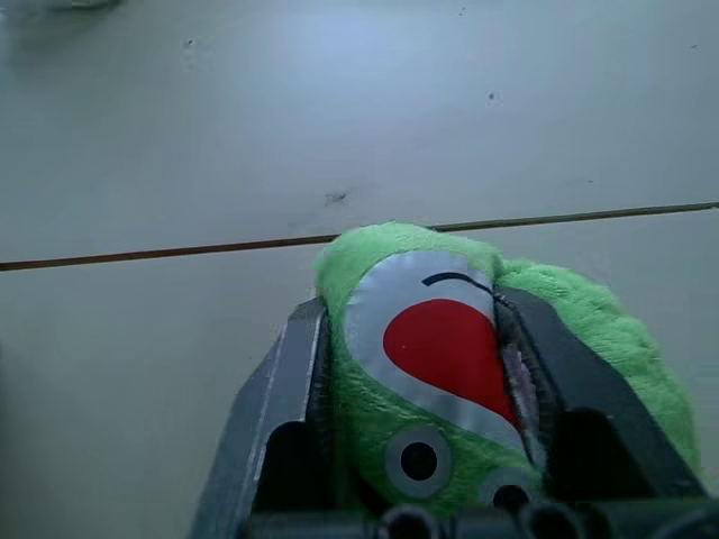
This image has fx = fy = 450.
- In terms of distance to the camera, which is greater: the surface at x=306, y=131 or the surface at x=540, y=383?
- The surface at x=306, y=131
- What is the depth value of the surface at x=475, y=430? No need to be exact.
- 8 cm
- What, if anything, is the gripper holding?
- A green plush toy
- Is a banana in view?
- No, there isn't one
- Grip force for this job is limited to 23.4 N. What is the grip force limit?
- 23.4 N
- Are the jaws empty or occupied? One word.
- Occupied
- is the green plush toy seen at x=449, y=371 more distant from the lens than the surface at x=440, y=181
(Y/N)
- N
